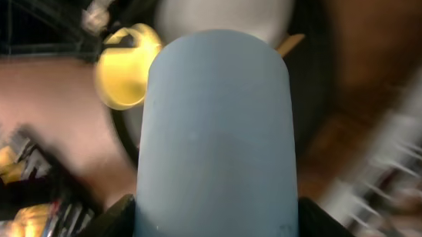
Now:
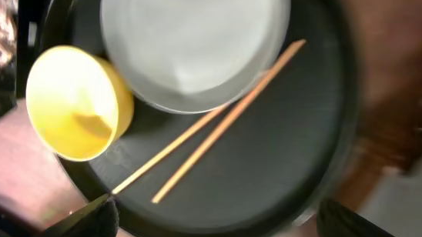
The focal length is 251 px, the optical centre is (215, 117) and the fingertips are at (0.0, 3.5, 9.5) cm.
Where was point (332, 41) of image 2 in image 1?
[319, 39]
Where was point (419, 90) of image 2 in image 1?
[385, 79]
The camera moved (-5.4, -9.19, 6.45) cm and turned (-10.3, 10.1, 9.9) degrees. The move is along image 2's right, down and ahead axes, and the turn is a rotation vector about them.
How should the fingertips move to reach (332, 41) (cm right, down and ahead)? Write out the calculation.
Match in image 1: (319, 39)
Lens distortion: small
With the camera's turn undone = (319, 39) rotated by (10.3, -10.1, -9.9) degrees = (257, -22)
Disparity in x = 257 − 332 = -75 px
Pixels from centre = 257 − 215 = 42 px
Depth = (focal length × move right − pixels from centre × move ahead) / disparity = (251 × (-5.4) − 42 × 6.45) / (-75) = (-1355.4 − 270.9) / (-75) = -1626.3 / (-75) = 21.7 cm
Right of the camera = (x − centre x) × depth / focal length = (332 − 215) × 21.7 / 251 = 10.1 cm
Down from the camera = (y − centre y) × depth / focal length = (41 − 117) × 21.7 / 251 = -6.6 cm
Offset = (right, down, depth) − fingertips = (10.1, -6.6, 21.7) − (0.0, 3.5, 9.5) = (10.1, -10.1, 12.2) cm
Between the fingers? no
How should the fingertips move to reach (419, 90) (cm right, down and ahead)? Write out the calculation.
Match in image 1: (385, 79)
Lens distortion: small
With the camera's turn undone = (385, 79) rotated by (10.3, -10.1, -9.9) degrees = (322, 13)
Disparity in x = 322 − 419 = -97 px
Pixels from centre = 322 − 215 = 107 px
Depth = (focal length × move right − pixels from centre × move ahead) / disparity = (251 × (-5.4) − 107 × 6.45) / (-97) = (-1355.4 − 690.15) / (-97) = -2045.55 / (-97) = 21.1 cm
Right of the camera ≈ 17.4 cm
Down from the camera ≈ -2.3 cm
Offset = (right, down, depth) − fingertips = (17.4, -2.3, 21.1) − (0.0, 3.5, 9.5) = (17.4, -5.8, 11.6) cm
Between the fingers? no
